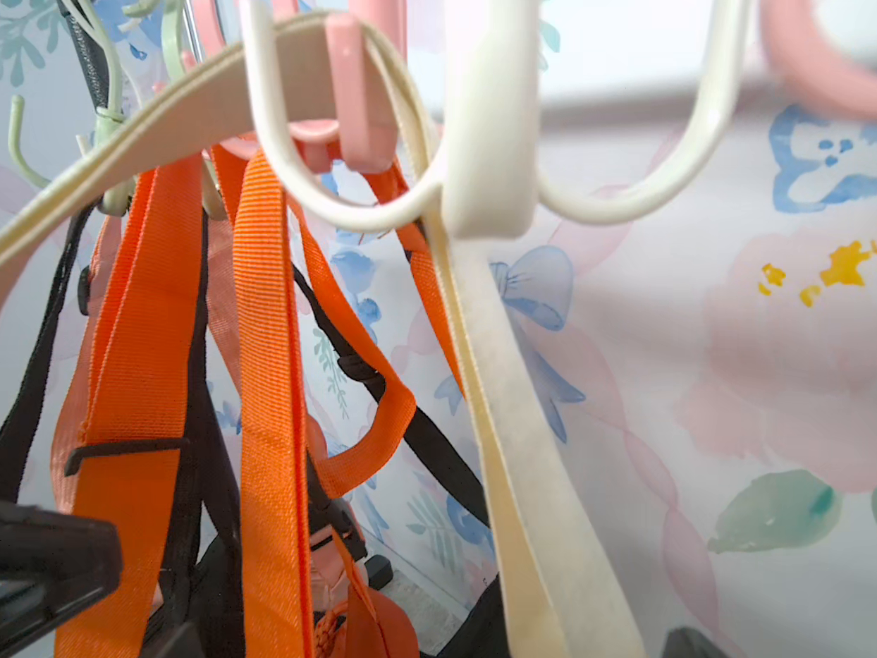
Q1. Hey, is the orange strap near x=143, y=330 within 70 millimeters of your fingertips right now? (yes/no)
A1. no

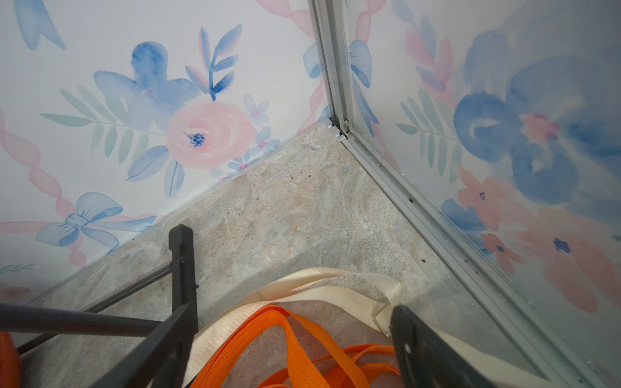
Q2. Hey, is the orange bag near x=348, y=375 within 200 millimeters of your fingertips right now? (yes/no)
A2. yes

